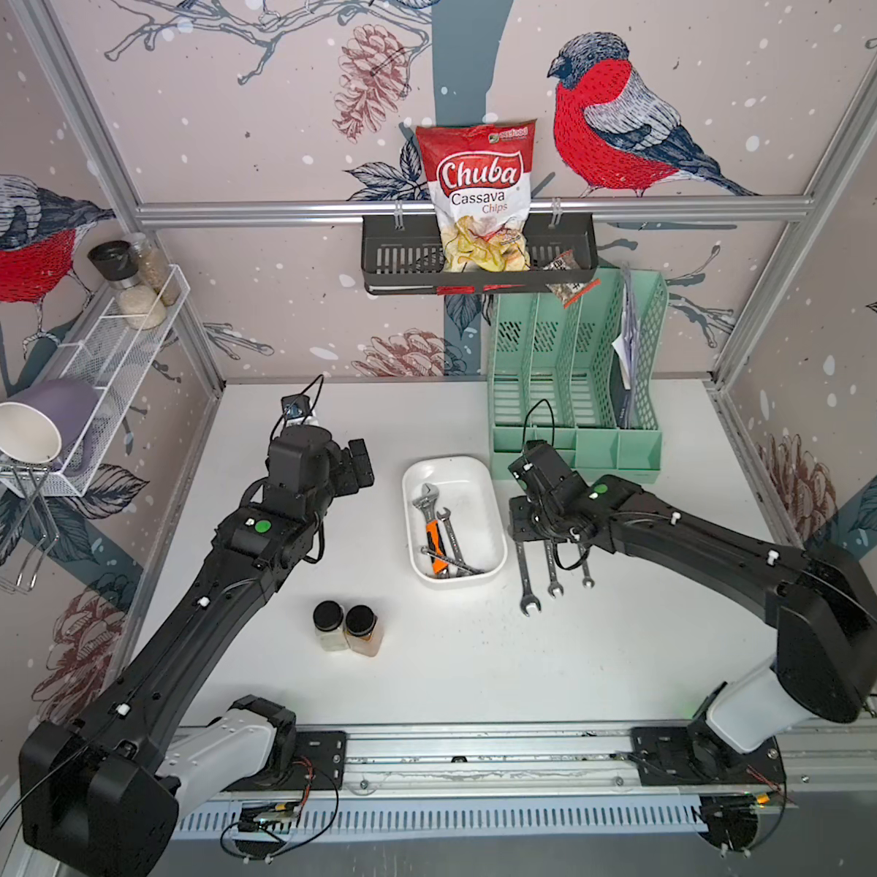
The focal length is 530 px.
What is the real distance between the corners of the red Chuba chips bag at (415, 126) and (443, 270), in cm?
21.7
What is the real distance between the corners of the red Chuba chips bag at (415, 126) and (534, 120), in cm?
18.1
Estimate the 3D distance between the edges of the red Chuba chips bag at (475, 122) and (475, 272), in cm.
22.0
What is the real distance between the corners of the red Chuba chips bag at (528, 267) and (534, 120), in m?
0.217
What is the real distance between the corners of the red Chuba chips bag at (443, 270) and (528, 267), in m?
0.144
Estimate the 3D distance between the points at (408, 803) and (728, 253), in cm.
111.8
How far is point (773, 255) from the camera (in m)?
1.030
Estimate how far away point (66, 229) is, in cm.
81.4
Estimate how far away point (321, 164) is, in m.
0.918
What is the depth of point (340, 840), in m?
0.700
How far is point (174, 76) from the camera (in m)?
0.802
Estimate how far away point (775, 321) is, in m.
1.105
